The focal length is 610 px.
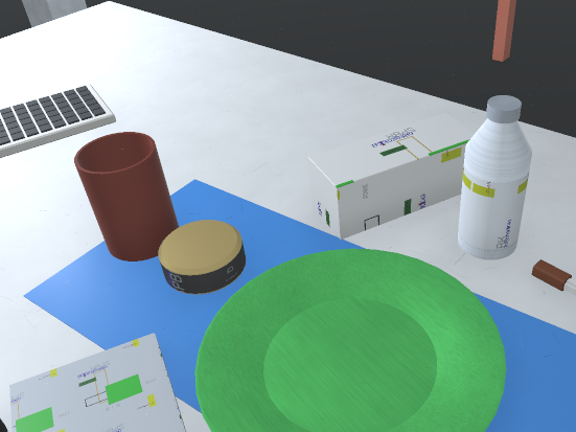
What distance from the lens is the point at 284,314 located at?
0.578m

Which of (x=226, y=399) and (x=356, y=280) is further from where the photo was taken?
(x=356, y=280)

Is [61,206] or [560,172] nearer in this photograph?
[560,172]

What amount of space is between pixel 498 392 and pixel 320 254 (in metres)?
0.227

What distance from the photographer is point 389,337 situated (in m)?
0.543

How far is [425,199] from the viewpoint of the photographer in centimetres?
68.5

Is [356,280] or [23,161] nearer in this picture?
[356,280]

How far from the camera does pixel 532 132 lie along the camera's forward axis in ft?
2.623

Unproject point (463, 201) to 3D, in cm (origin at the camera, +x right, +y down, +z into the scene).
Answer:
(17.7, -1.5, 60.0)

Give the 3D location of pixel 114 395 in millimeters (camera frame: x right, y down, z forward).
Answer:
(-142, 149, 515)

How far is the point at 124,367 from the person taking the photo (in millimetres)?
538

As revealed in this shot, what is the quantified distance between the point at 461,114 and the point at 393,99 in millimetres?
108

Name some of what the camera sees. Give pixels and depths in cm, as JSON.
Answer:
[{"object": "plate", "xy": [350, 369], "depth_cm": 52.0}, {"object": "bottle", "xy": [494, 182], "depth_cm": 55.6}, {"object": "keyboard", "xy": [1, 134], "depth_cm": 90.5}]

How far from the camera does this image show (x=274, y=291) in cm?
59.3

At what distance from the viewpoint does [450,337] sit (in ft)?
1.733

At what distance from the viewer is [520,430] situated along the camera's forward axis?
45.8 centimetres

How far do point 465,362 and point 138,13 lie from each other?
1.088 m

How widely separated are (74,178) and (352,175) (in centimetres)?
39.2
